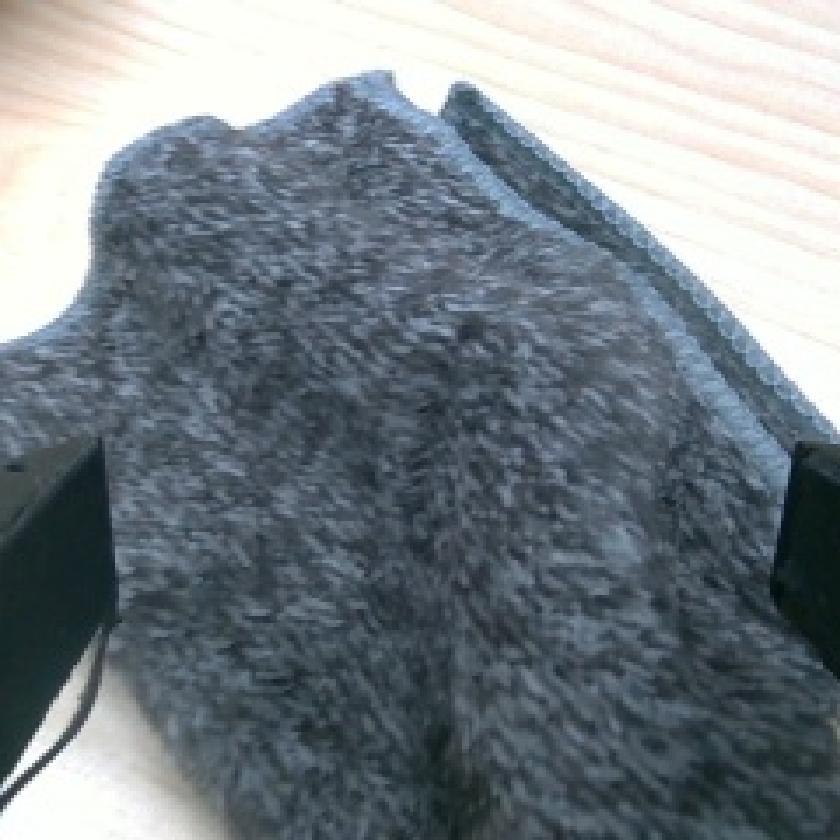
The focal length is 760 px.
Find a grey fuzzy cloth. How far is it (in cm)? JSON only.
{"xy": [449, 425], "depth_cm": 11.5}
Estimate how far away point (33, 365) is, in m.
0.138
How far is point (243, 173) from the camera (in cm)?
13.8
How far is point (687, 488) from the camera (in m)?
0.119
